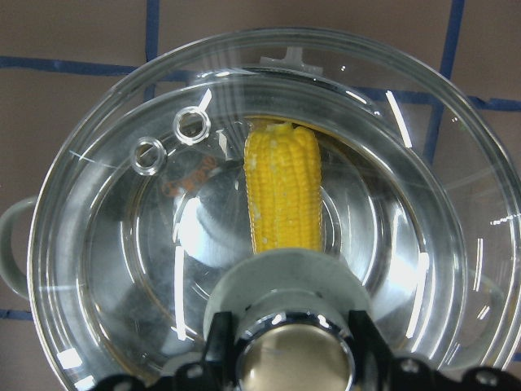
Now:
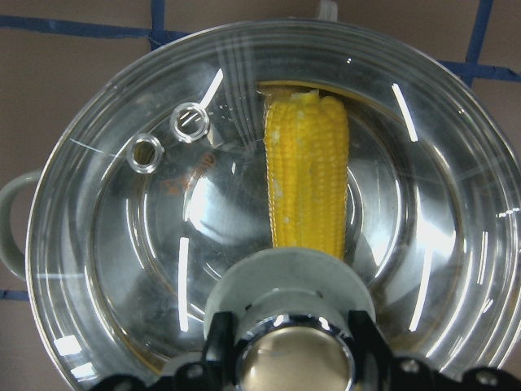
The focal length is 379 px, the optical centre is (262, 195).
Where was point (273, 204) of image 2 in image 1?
[253, 225]
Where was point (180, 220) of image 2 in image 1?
[170, 241]
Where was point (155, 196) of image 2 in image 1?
[145, 219]
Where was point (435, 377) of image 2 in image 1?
on the gripper
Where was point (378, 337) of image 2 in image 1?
on the gripper
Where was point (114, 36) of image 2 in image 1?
[112, 73]
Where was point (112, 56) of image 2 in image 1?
hidden
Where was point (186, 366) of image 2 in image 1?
on the gripper
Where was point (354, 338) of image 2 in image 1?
on the gripper
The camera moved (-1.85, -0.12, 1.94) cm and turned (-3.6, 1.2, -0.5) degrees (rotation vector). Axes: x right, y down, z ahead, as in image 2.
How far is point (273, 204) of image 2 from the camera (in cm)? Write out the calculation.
Match in image 1: (253, 225)
Lens distortion: small
With the camera's turn undone = (253, 225) rotated by (3.6, -1.2, 0.5) degrees = (245, 201)
Parallax in x = 245 − 273 = -28 px
Pixels from centre = 245 − 262 = -17 px
Depth = (focal length × move right − pixels from centre × move ahead) ÷ parallax = (379 × (-1.85) − (-17) × 1.94) ÷ (-28) = (-701.15 − (-32.98)) ÷ (-28) = -668.17 ÷ (-28) = 23.9 cm
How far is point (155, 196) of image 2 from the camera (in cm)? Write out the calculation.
Match in image 1: (145, 219)
Lens distortion: small
With the camera's turn undone = (145, 219) rotated by (3.6, -1.2, 0.5) degrees = (136, 194)
Parallax in x = 136 − 155 = -19 px
Pixels from centre = 136 − 262 = -126 px
Depth = (focal length × move right − pixels from centre × move ahead) ÷ parallax = (379 × (-1.85) − (-126) × 1.94) ÷ (-19) = (-701.15 − (-244.44)) ÷ (-19) = -456.71 ÷ (-19) = 24.0 cm
